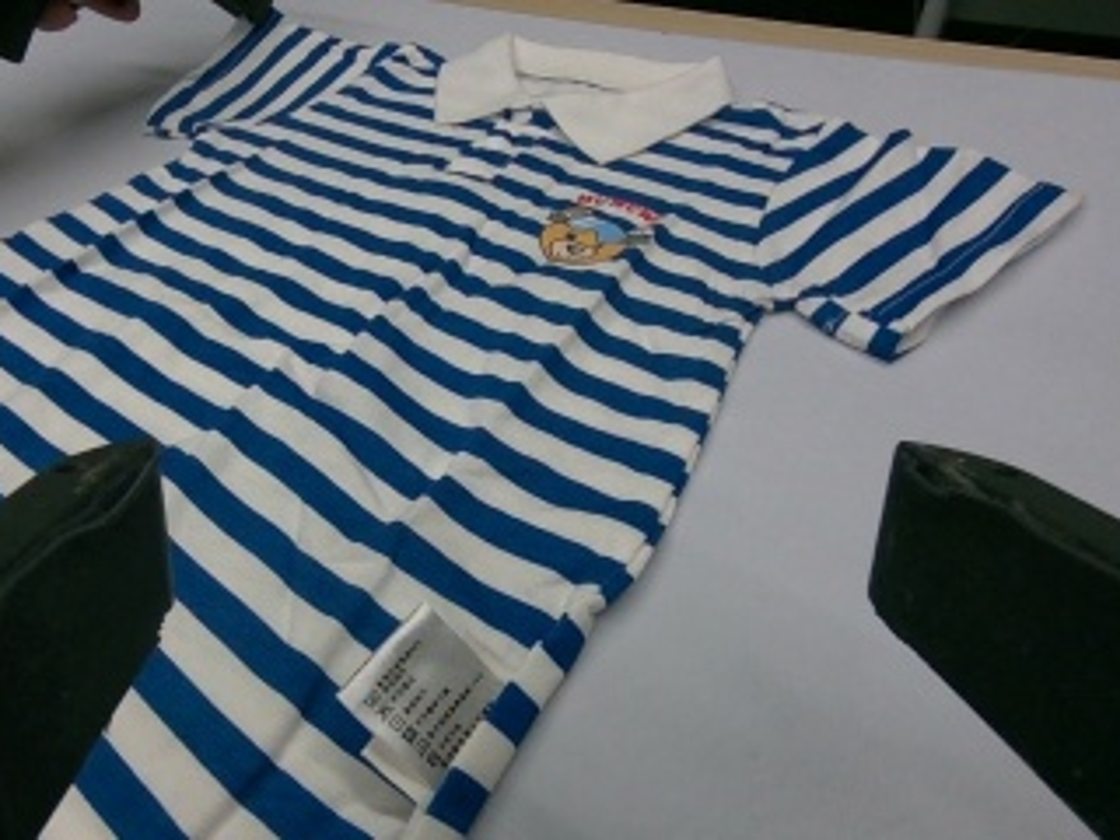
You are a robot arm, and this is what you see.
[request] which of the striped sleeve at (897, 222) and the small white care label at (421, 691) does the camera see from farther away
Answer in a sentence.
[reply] Of the striped sleeve at (897, 222) and the small white care label at (421, 691), the one with the larger depth is the striped sleeve.
